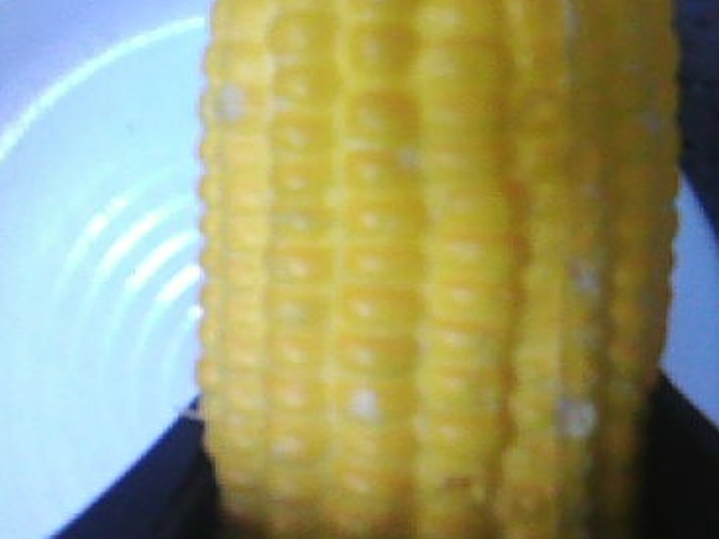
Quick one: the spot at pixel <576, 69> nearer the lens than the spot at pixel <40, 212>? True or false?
true

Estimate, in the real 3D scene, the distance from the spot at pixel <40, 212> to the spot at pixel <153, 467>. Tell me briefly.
I'd say 13.5 cm.

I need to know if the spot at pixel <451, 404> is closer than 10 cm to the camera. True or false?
true

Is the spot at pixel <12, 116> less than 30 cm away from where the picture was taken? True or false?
true

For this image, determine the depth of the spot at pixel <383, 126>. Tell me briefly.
The camera is 8.1 cm from the spot at pixel <383, 126>.

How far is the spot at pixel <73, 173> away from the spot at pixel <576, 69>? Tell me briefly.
Around 15.0 cm.

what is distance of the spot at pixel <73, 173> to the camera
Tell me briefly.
Roughly 20.9 cm.

